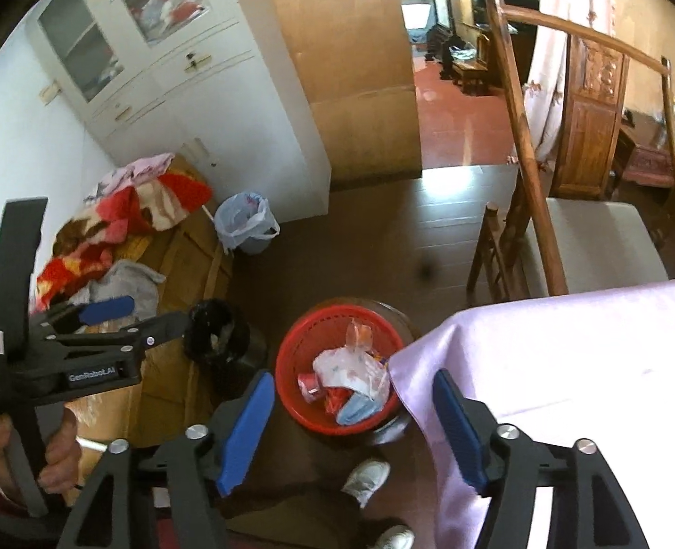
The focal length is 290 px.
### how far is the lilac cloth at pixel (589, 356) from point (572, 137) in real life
Roughly 58 cm.

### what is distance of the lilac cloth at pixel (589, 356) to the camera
Roughly 17 cm.

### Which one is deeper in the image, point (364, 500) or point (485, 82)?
Point (485, 82).

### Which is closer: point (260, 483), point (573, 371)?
Point (573, 371).

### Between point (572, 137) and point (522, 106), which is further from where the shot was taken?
Point (572, 137).

